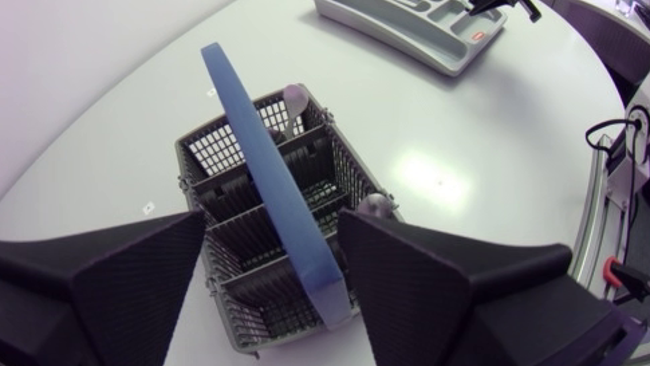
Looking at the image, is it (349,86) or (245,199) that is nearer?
(245,199)

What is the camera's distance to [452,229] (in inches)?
13.17

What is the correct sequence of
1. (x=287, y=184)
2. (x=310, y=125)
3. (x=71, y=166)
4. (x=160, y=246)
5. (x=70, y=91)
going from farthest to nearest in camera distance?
(x=70, y=91), (x=71, y=166), (x=310, y=125), (x=287, y=184), (x=160, y=246)

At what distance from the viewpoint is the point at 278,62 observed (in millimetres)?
512

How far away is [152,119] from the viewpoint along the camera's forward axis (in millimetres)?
473

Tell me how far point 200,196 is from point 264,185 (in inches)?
6.56

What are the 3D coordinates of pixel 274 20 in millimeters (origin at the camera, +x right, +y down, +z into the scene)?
(-103, -354, 591)

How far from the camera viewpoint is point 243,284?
0.229 metres

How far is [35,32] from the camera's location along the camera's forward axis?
334 millimetres

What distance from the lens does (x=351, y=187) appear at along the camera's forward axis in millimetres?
301

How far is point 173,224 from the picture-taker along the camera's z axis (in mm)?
76

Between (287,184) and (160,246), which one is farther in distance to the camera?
(287,184)

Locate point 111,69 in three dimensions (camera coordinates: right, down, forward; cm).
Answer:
(-48.0, -25.2, 53.1)

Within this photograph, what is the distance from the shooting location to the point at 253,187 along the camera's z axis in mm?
295

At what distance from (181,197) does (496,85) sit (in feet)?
1.727

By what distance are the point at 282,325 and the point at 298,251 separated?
0.213 metres

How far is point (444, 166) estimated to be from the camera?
0.376m

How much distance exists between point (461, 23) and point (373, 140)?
329 mm

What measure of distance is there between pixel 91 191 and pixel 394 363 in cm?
52.9

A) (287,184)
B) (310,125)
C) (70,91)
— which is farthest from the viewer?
(70,91)

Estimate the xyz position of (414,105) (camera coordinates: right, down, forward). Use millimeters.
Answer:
(137, -111, 432)

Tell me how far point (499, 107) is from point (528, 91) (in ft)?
0.290

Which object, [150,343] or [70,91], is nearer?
[150,343]
